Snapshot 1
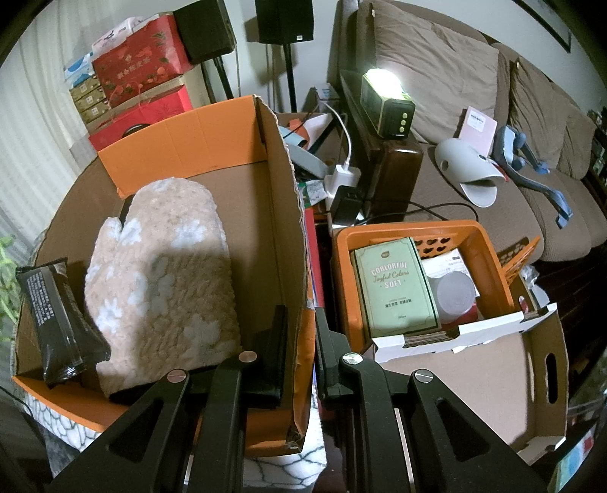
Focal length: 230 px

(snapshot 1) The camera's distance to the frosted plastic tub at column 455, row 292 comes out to 22.1cm.
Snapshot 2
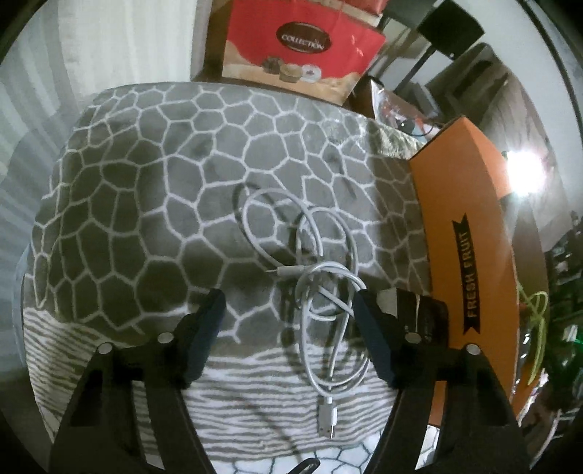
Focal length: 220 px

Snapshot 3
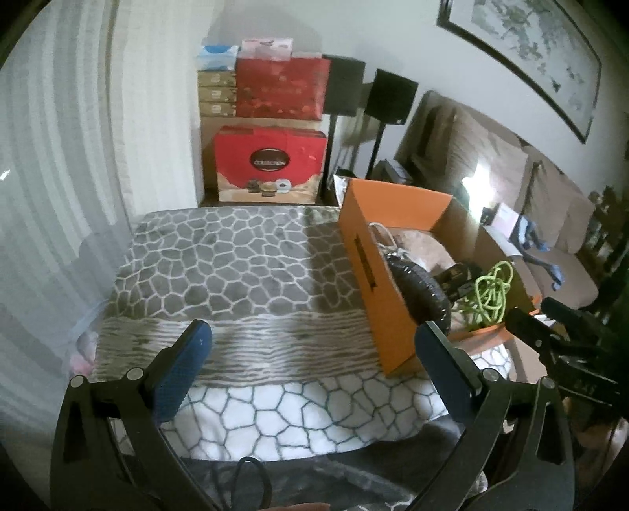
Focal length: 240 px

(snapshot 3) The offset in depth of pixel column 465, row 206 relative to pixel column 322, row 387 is 38.0cm.
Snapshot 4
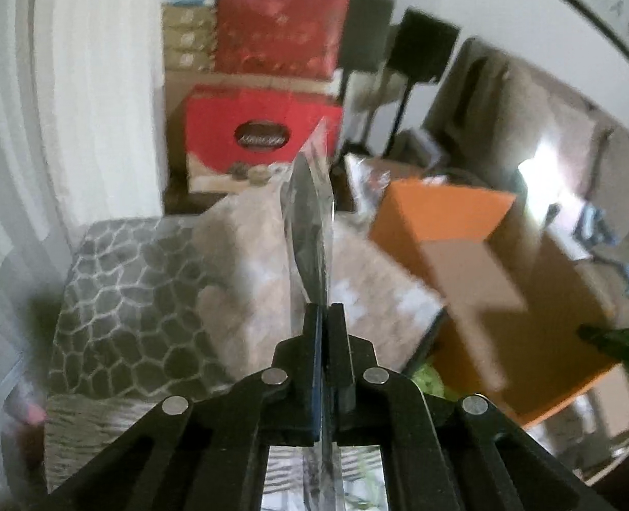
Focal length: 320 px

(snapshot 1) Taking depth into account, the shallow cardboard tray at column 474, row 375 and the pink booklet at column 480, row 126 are 73.3cm apart.
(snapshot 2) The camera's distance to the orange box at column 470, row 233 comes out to 14.2cm.
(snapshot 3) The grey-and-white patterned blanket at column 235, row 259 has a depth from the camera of 34.7cm.
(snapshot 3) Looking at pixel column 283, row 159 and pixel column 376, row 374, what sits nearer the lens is pixel column 376, row 374.
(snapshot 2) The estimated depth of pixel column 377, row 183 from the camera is 20.0cm.
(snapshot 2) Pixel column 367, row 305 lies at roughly 9.6cm from the camera.
